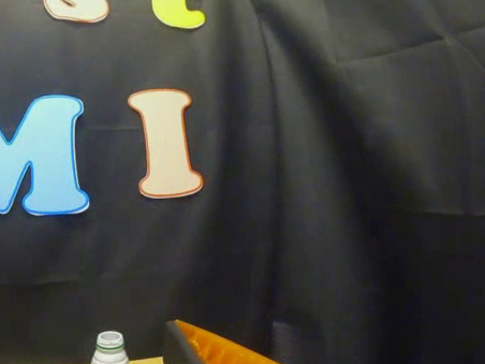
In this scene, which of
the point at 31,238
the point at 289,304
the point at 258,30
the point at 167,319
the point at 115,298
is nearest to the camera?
the point at 31,238

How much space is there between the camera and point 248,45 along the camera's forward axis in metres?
0.95

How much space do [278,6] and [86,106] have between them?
2.168ft

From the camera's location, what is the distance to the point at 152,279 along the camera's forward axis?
2.549 ft

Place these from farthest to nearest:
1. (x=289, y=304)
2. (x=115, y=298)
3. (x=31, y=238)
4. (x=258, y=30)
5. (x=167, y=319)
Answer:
(x=258, y=30), (x=289, y=304), (x=167, y=319), (x=115, y=298), (x=31, y=238)

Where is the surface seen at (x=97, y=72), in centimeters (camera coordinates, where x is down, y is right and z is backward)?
(-30.1, -31.8, -73.9)

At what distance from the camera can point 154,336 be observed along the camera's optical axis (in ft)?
2.53

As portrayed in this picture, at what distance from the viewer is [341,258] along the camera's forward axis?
807mm

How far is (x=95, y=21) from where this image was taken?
745mm

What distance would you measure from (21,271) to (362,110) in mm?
871

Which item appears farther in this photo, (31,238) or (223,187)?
(223,187)

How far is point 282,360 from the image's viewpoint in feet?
2.74

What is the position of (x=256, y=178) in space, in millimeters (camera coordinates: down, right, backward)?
(-9, 39, -916)

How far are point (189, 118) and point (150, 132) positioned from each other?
0.11m

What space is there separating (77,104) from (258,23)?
2.039ft

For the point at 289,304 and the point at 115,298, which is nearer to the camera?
the point at 115,298

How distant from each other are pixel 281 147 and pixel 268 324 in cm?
52.9

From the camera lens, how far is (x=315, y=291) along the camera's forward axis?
32.77 inches

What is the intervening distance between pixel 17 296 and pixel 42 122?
0.45 meters

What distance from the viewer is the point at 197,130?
2.856ft

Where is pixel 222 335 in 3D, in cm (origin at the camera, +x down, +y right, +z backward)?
(46.3, -1.9, -87.1)

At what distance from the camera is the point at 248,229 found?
905mm

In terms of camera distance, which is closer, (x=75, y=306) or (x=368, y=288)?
(x=75, y=306)
